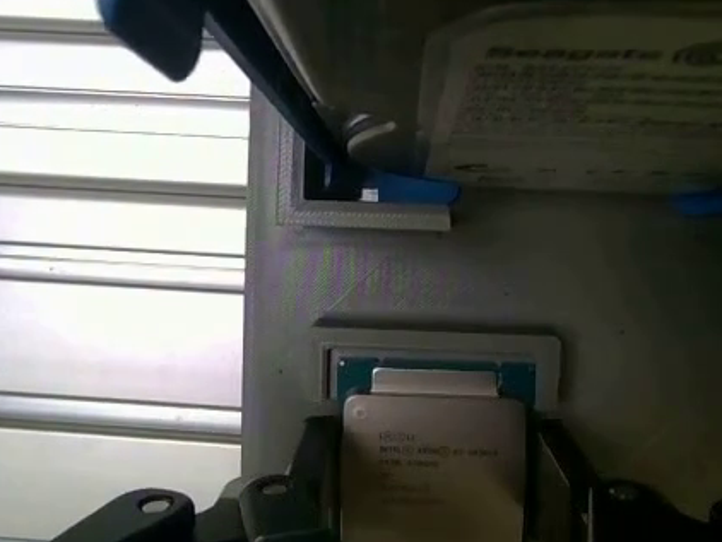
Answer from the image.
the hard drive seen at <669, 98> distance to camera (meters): 0.063
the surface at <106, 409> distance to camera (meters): 0.179
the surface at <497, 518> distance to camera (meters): 0.144
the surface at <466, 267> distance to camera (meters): 0.161
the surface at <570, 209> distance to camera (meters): 0.159
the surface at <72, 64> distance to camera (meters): 0.172
